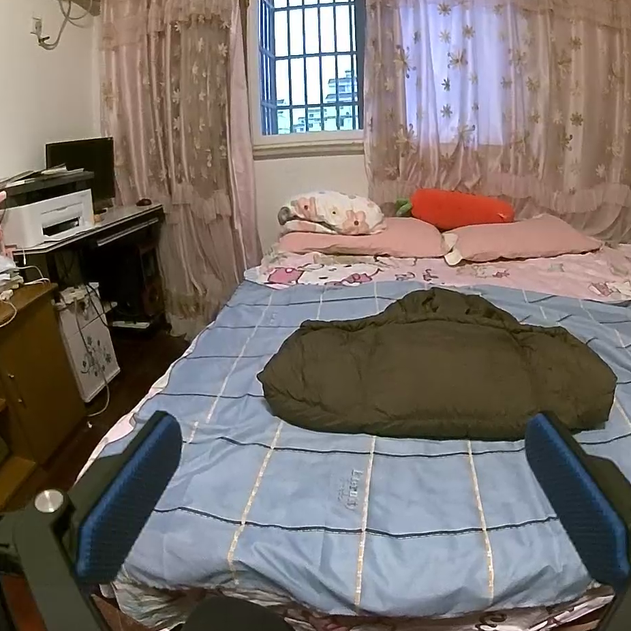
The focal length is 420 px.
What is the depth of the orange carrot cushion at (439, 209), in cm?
196.9
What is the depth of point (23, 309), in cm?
103.4
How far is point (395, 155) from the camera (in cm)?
188.0
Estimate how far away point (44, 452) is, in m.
1.078
